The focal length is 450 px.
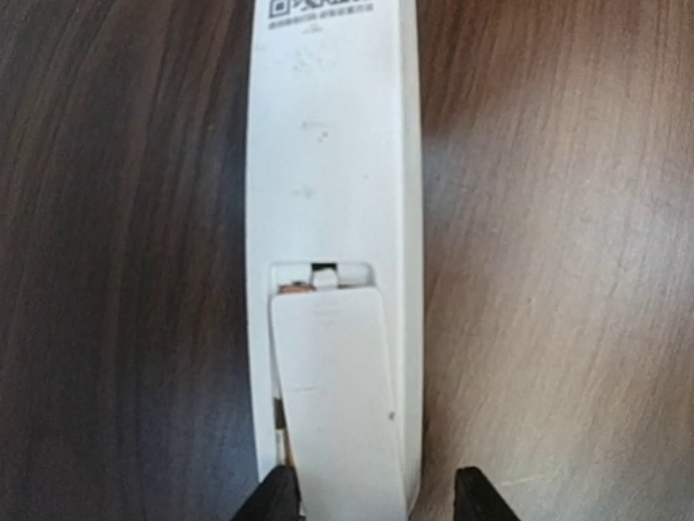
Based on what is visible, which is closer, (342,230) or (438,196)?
(342,230)

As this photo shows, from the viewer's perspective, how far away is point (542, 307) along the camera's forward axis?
0.110 metres

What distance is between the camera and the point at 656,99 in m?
0.106

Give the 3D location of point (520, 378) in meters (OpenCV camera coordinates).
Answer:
(0.045, 0.031, 0.111)

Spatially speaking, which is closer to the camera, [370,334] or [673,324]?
[370,334]

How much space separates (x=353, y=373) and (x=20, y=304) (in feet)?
0.367

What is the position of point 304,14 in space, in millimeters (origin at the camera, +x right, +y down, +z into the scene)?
(-10, -54, 90)

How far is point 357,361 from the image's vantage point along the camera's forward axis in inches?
3.44

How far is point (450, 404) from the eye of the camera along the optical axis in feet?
0.367

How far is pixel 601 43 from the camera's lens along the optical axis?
10.7 cm

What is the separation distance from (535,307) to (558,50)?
0.235 feet

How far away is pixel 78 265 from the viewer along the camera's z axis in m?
0.119

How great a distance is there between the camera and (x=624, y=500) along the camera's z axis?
0.356ft

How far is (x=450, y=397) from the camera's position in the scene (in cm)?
11.2

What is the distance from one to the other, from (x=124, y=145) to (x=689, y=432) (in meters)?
0.191

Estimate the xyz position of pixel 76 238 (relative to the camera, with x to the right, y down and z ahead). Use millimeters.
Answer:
(-80, -6, 119)

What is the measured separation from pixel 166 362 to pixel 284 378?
46mm

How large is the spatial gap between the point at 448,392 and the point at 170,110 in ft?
0.351

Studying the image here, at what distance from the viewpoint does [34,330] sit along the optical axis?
0.396 ft

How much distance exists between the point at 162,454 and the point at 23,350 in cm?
5.8
